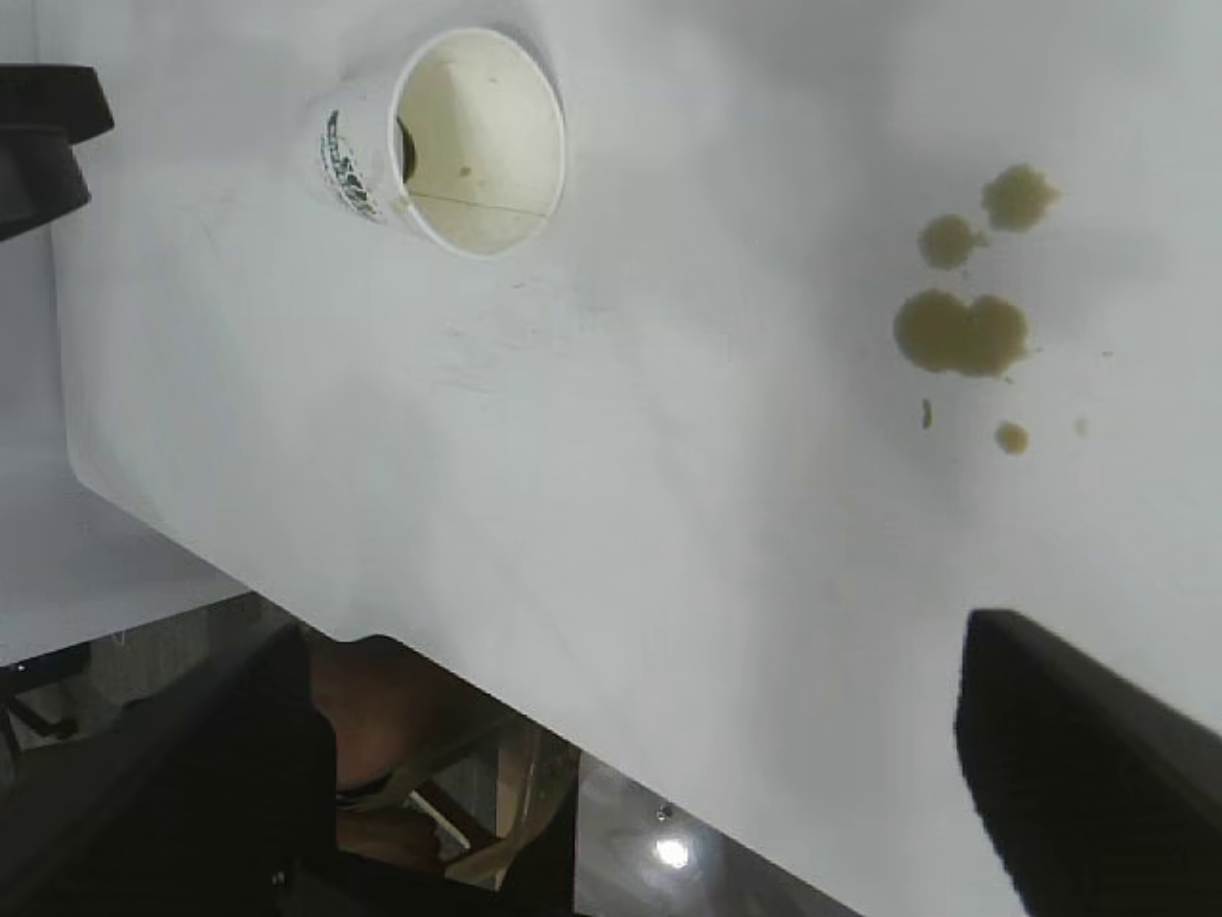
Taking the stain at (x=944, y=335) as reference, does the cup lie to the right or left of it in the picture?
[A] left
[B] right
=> A
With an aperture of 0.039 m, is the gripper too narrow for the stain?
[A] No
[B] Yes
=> A
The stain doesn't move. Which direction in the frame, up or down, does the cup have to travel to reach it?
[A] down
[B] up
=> A
